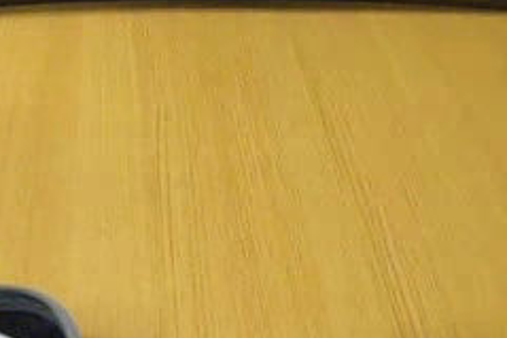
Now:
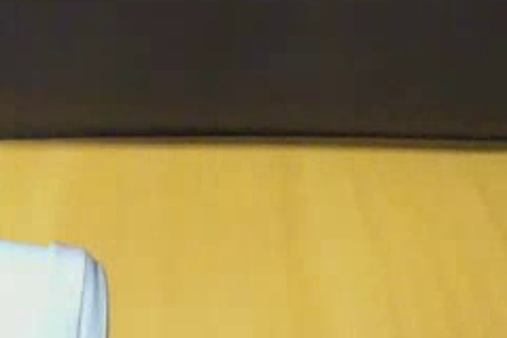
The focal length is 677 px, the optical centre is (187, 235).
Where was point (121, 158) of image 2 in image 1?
out of view
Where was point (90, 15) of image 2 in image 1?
out of view
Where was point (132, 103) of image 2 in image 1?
out of view
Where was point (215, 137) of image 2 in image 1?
out of view
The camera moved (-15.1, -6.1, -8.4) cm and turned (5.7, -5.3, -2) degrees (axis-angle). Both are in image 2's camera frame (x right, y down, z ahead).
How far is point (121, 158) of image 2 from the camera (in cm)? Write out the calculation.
Match in image 1: out of view, so can't triangulate
Depth by eye: about 67.8 cm
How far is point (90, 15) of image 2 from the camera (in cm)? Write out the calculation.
Match in image 1: out of view, so can't triangulate
Depth by eye: about 56.2 cm
